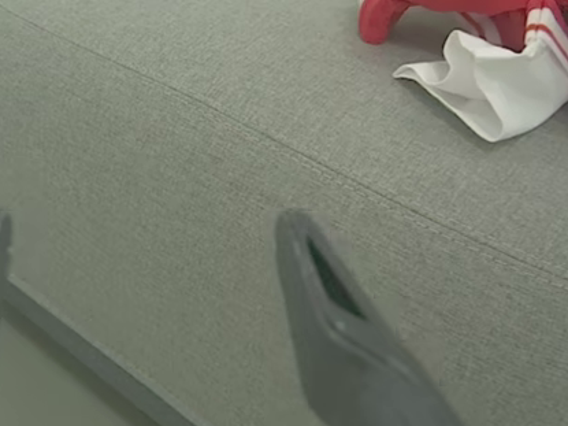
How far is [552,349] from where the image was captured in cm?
35.5

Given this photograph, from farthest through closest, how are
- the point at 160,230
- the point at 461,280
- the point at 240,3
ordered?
the point at 240,3, the point at 160,230, the point at 461,280

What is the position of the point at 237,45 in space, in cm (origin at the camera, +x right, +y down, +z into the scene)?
(-3.0, -10.9, 43.8)

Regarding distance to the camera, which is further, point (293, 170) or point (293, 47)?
point (293, 47)

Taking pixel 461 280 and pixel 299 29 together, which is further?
pixel 299 29

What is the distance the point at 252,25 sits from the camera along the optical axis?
0.457 metres

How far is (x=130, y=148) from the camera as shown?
41.9cm

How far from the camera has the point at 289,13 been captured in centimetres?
47.9

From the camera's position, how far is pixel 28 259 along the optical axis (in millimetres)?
507

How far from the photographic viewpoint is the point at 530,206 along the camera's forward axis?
0.378m

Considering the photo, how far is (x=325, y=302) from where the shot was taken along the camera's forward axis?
11.8 cm

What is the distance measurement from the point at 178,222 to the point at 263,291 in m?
0.068

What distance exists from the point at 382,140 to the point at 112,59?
18.1cm

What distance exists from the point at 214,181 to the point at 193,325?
0.102 meters

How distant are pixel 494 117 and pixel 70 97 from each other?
0.849 feet

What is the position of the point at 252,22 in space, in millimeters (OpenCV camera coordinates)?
(-22, -130, 460)

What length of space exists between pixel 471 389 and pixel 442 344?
26mm

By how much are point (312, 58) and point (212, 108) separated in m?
0.076

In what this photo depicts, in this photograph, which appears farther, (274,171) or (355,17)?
(355,17)

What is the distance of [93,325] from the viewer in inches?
19.45

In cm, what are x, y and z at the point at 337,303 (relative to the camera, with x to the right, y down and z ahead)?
(0.9, 1.5, 11.9)

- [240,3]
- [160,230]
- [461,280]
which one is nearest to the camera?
[461,280]

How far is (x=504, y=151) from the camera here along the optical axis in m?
0.399
